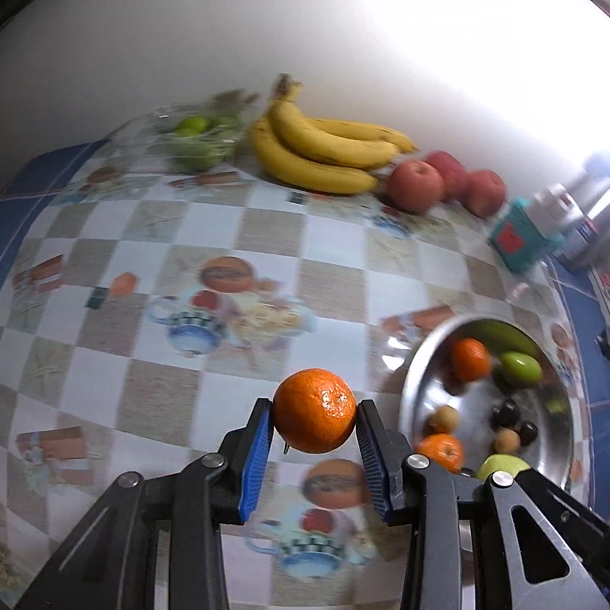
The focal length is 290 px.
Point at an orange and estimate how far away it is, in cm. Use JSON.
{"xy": [312, 405], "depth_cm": 10.7}
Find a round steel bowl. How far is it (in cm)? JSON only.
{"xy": [430, 382], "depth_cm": 24.3}
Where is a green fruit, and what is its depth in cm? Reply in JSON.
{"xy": [521, 371], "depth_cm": 23.4}
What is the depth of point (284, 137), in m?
0.292
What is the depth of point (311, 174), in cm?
30.6
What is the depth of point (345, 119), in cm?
35.0
